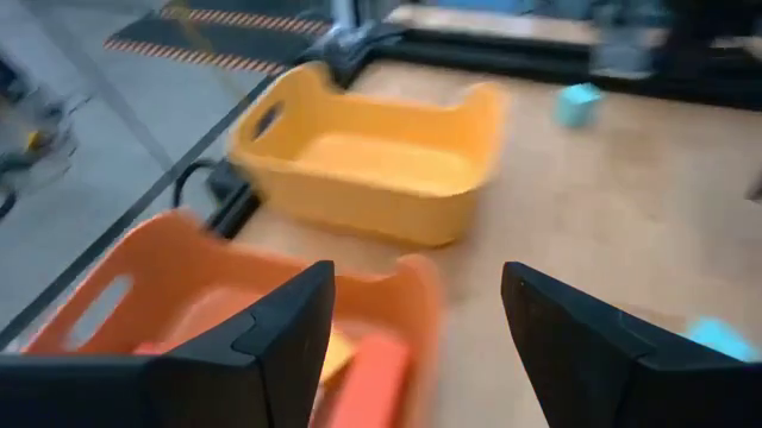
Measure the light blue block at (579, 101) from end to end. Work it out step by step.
Physical size ≈ 4.2 cm
Endpoints: (579, 85), (579, 126)
Size in the image = 126 − 85 = 41 px
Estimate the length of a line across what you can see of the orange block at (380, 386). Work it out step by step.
Physical size ≈ 3.4 cm
Endpoints: (345, 377), (402, 392)
Size in the image = √((402 − 345)² + (392 − 377)²) = 59 px
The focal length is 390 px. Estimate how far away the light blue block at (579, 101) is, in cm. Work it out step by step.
Distance = focal length × physical size / size in the image = 390 × 4.2 / 41 = 40.0 cm
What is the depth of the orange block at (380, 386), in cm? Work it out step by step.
Distance = focal length × physical size / size in the image = 390 × 3.4 / 59 = 22.5 cm
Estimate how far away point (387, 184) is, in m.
0.261
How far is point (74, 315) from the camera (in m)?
0.217
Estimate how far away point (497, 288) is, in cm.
29.0
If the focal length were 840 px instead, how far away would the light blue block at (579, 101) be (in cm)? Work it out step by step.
Distance = focal length × physical size / size in the image = 840 × 4.2 / 41 = 86.0 cm
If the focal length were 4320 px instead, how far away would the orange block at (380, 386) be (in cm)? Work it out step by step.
Distance = focal length × physical size / size in the image = 4320 × 3.4 / 59 = 248.9 cm
